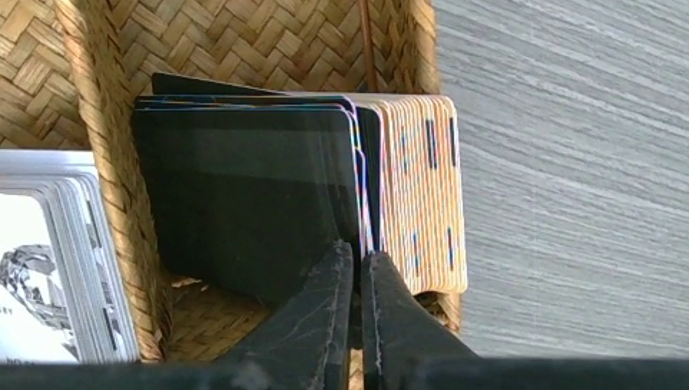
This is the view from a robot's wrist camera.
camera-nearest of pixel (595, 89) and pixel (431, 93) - Pixel (431, 93)
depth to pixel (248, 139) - 166 millimeters
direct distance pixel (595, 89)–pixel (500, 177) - 51 millimeters
